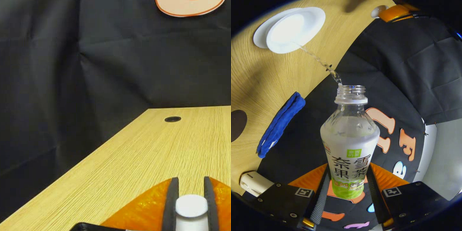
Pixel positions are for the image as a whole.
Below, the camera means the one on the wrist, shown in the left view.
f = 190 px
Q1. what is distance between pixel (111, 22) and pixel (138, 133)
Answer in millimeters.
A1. Measured point to point, pixel (111, 22) and pixel (138, 133) are 489 millimeters apart.

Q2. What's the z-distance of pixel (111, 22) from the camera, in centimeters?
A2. Relative to the camera, pixel (111, 22) sits at a depth of 66.5 centimeters.

